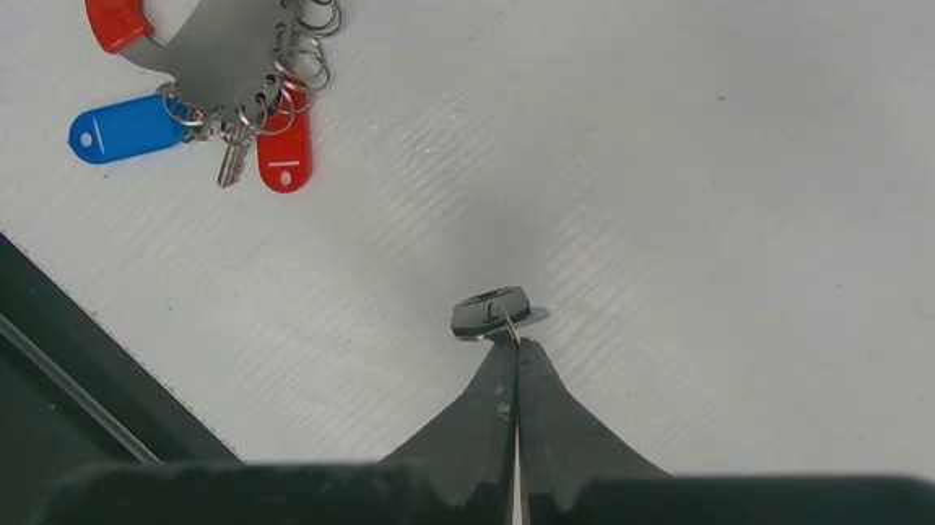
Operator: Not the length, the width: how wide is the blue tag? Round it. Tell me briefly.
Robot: I'd estimate 2cm.
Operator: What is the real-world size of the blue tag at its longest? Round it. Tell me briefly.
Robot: About 4cm, I think.
